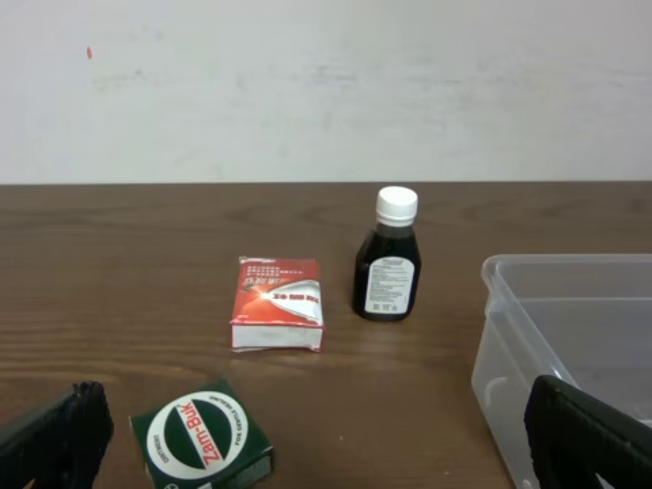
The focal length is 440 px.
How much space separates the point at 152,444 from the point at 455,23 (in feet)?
1.77

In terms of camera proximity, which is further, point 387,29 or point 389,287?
point 387,29

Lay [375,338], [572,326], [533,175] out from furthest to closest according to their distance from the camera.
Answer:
[533,175], [375,338], [572,326]

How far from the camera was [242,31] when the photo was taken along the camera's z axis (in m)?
0.51

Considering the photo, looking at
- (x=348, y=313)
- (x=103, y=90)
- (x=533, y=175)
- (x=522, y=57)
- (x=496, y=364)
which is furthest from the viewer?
(x=533, y=175)

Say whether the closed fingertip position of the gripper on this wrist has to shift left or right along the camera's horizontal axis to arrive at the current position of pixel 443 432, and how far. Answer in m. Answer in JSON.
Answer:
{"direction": "right", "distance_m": 0.080}

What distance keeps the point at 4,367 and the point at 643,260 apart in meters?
0.43

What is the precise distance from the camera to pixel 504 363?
0.26 metres

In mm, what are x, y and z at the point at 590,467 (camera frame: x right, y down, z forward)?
(40, 34, 67)

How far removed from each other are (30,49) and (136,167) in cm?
17.3

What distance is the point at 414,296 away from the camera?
1.337 ft

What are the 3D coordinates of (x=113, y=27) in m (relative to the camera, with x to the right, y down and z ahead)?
(-0.241, -0.246, 0.487)

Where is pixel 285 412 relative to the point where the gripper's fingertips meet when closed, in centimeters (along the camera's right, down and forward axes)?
(-2.2, 7.7, 19.5)

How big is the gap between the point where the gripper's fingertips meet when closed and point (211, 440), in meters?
0.17

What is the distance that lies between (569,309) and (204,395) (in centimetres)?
24.0

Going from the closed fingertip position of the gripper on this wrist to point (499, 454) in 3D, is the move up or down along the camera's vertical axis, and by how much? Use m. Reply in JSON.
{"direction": "down", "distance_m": 0.096}

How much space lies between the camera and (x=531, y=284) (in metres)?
0.28

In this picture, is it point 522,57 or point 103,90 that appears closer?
point 103,90

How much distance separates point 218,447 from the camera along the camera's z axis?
23.7cm

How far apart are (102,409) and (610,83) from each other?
706 millimetres

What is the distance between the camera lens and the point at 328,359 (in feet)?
1.10

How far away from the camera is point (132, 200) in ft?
1.78

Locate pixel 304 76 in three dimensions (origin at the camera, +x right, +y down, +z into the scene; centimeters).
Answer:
(-2.6, -20.6, 54.2)

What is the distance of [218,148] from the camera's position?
574 millimetres

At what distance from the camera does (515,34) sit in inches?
21.60

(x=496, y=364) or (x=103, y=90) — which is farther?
(x=103, y=90)

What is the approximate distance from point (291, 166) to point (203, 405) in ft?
1.30
